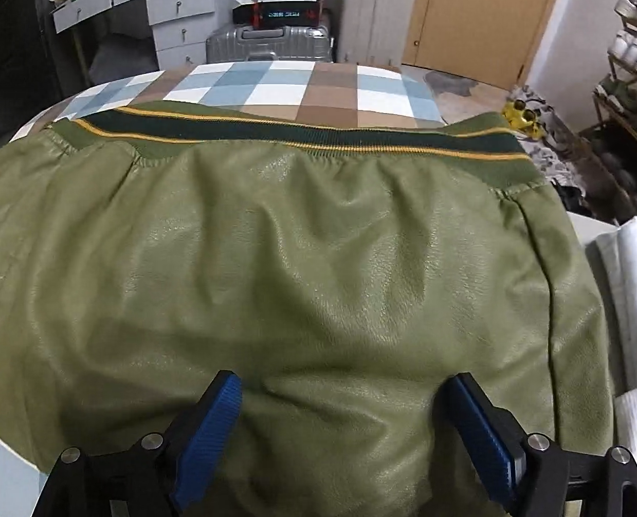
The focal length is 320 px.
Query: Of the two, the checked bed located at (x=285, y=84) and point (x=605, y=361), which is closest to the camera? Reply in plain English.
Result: Between the checked bed located at (x=285, y=84) and point (x=605, y=361), the one more in the foreground is point (x=605, y=361).
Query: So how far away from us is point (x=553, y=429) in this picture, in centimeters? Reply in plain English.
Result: The distance from the camera to point (x=553, y=429) is 8.5 cm.
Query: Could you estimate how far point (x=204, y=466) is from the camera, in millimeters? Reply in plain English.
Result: The camera is separated from point (x=204, y=466) by 66 mm.
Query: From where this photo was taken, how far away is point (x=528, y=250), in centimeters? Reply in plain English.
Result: The z-distance from the camera to point (x=528, y=250) is 13.2 cm.
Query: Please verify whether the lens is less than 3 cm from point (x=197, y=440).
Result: No.
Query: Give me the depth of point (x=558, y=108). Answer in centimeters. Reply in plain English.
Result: Relative to the camera, point (x=558, y=108) sits at a depth of 124.4 cm.
